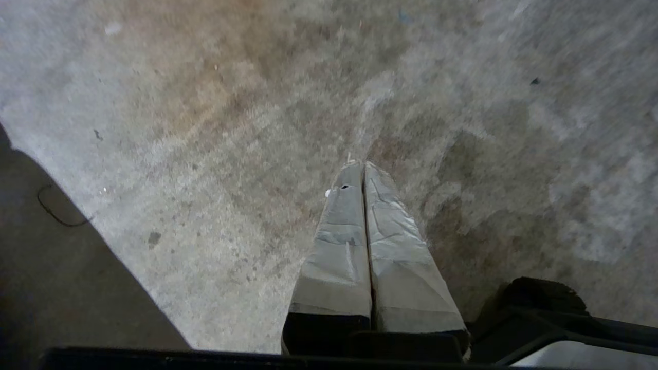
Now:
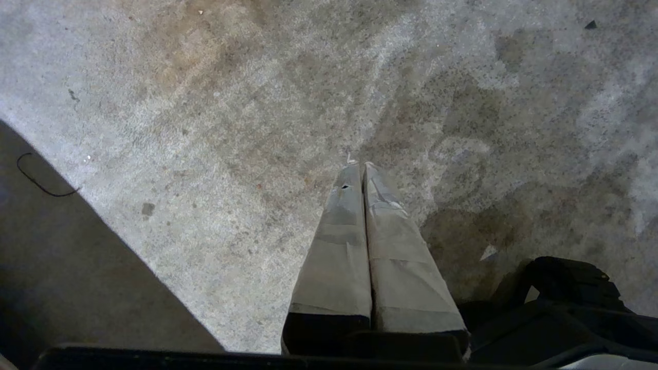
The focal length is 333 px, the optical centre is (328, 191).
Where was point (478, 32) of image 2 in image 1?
[446, 85]
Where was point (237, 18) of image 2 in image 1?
[246, 73]
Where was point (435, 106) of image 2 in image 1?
[414, 145]
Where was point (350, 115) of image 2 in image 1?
[341, 153]
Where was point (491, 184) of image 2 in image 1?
[467, 212]
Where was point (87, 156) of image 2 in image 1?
[103, 188]
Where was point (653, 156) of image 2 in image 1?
[602, 188]
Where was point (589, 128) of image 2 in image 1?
[545, 163]
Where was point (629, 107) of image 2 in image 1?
[576, 146]
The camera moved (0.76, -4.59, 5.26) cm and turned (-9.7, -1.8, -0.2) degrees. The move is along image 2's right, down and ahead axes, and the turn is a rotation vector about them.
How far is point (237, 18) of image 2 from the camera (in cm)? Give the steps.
Match in image 1: (246, 73)
Lens distortion: small
With the camera's turn undone = (246, 73) rotated by (9.7, 1.8, 0.2) degrees = (252, 6)
Parallax in x = 252 - 237 = 15 px
Pixels from centre = 252 - 328 = -76 px
Depth = (focal length * move right - pixels from centre * move ahead) / parallax = (333 * 0.76 - (-76) * 5.26) / 15 = (253.08 - (-399.76)) / 15 = 652.84 / 15 = 43.5 cm
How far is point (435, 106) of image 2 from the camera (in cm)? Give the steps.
Match in image 1: (414, 145)
Lens distortion: small
With the camera's turn undone = (414, 145) rotated by (9.7, 1.8, 0.2) degrees = (429, 85)
Parallax in y = 85 - 106 = -21 px
Pixels from centre = 85 - 191 = -106 px
Depth = (focal length * move down - pixels from centre * move ahead) / parallax = (333 * (-4.59) - (-106) * 5.26) / (-21) = (-1528.47 - (-557.56)) / (-21) = -970.91 / (-21) = 46.2 cm
